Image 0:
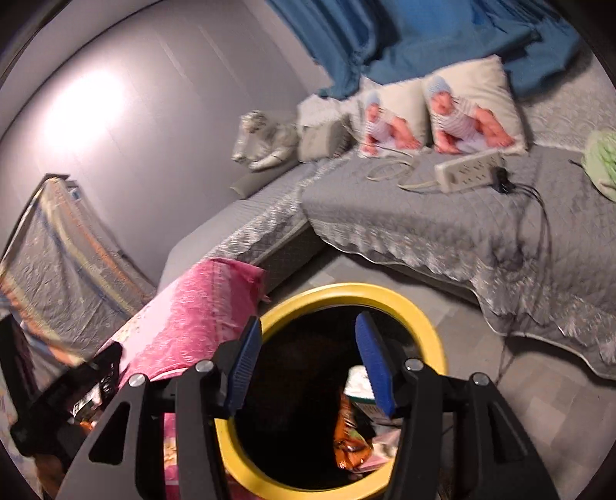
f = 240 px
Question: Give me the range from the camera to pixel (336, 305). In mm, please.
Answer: 309 mm

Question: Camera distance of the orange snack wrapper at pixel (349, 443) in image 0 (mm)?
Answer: 257 mm

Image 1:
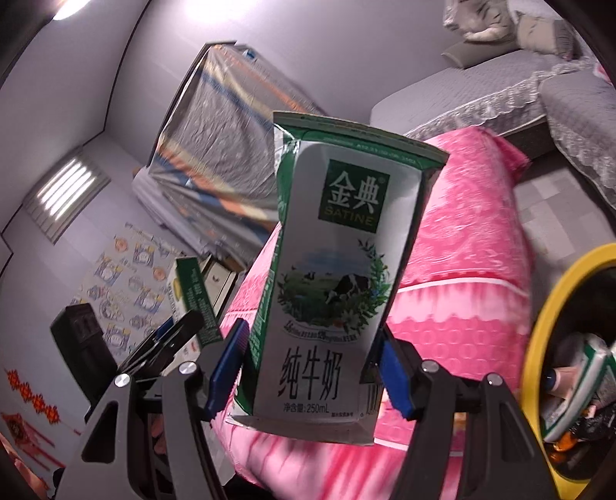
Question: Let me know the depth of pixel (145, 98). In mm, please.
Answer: 1822 mm

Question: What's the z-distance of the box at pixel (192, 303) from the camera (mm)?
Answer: 201 mm

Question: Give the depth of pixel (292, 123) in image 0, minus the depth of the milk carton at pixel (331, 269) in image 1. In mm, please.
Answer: 1799 mm

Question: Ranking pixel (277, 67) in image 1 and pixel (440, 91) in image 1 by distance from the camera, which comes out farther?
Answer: Pixel (277, 67) in image 1

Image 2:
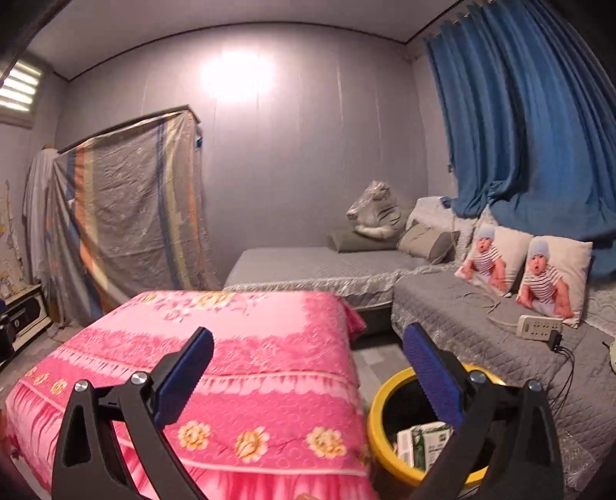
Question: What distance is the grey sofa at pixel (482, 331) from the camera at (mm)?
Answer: 632 mm

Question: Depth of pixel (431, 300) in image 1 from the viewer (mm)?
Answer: 247 mm

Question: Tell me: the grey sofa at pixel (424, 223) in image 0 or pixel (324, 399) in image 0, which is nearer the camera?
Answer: Pixel (324, 399) in image 0

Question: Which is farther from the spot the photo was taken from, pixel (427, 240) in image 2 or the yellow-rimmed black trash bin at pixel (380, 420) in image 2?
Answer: Pixel (427, 240) in image 2

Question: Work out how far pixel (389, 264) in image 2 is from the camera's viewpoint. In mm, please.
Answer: 1536 mm

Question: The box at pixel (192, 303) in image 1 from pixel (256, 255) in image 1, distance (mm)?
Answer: 2328 mm

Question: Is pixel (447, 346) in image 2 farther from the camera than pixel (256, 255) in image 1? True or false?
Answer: False

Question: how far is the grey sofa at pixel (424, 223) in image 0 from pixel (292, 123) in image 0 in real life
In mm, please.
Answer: 1759 mm

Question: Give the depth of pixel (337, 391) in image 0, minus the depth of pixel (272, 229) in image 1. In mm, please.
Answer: -1807 mm

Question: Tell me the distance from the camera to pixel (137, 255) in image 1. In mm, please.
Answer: 2193 mm

